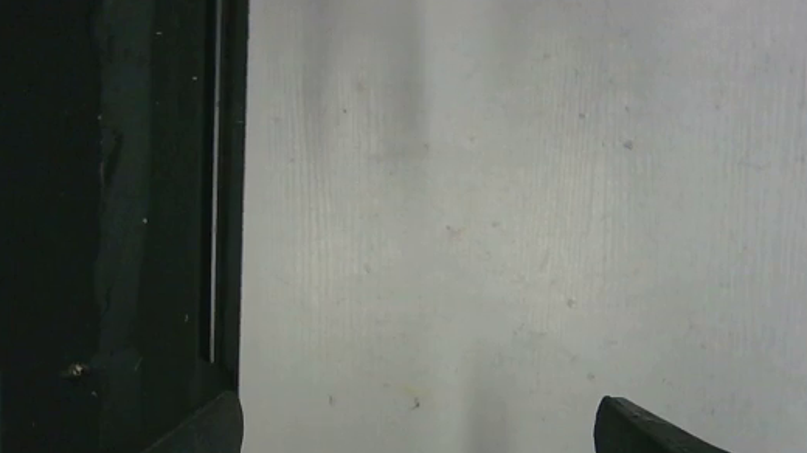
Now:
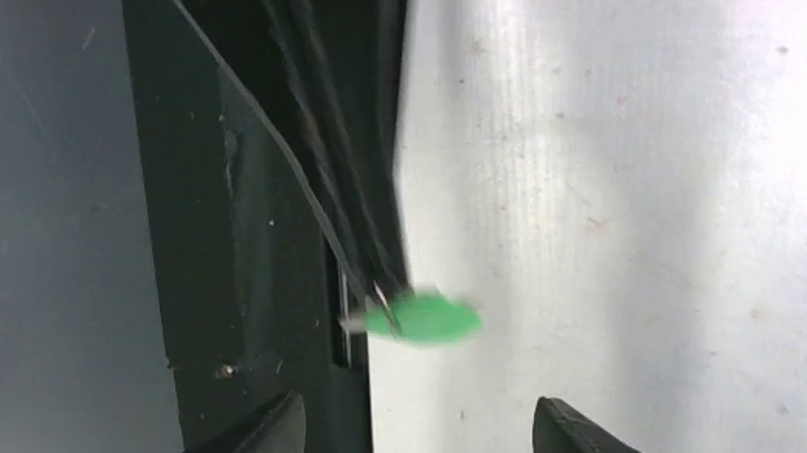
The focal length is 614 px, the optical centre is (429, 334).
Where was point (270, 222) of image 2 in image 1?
[144, 220]
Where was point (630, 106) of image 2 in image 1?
[479, 144]
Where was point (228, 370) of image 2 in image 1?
[78, 368]
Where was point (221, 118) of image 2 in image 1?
[100, 118]
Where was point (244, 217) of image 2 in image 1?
[115, 214]
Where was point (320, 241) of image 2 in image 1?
[197, 240]
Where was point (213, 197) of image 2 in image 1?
[80, 193]
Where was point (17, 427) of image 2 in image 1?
out of view
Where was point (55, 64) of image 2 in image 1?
out of view
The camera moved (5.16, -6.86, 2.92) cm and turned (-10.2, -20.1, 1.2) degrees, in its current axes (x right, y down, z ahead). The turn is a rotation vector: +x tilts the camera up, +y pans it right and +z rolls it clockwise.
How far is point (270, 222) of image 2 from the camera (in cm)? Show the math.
Same point in image 1: (144, 220)
Lens distortion: small
Without the rotation = (144, 220) rotated by (10.2, 20.1, -1.2) degrees = (367, 121)
Parallax in y = 121 - 222 = -101 px
Pixels from centre = 121 - 334 = -213 px
Depth = (focal length · move down - pixels from centre · move ahead) / parallax = (614 · (-6.86) - (-213) · 2.92) / (-101) = (-4212.04 - (-621.96)) / (-101) = -3590.08 / (-101) = 35.5 cm
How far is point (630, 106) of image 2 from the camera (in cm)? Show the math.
Same point in image 1: (479, 144)
Lens distortion: small
Without the rotation = (479, 144) rotated by (10.2, 20.1, -1.2) degrees = (721, -16)
Parallax in y = -16 - 106 = -122 px
Pixels from centre = -16 - 334 = -350 px
Depth = (focal length · move down - pixels from centre · move ahead) / parallax = (614 · (-6.86) - (-350) · 2.92) / (-122) = (-4212.04 - (-1022)) / (-122) = -3190.04 / (-122) = 26.1 cm
